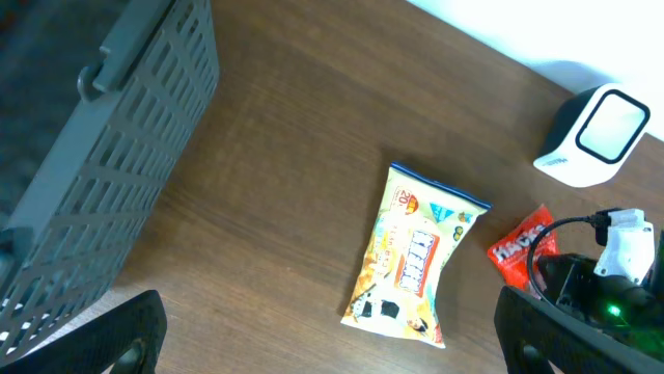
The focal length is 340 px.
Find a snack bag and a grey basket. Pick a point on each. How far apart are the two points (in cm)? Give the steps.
Snack bag: pixel (430, 213), depth ≈ 43.3 cm
Grey basket: pixel (79, 211), depth ≈ 23.5 cm
Offset in the image plane ≈ 30.3 cm
Depth offset = 43.3 - 23.5 = 19.8 cm
Distance = √(offset in the image plane² + depth offset²) = √(30.3² + 19.8²) = 36.2 cm
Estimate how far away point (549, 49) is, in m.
0.481
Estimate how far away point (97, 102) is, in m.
0.210
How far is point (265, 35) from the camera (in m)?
0.473
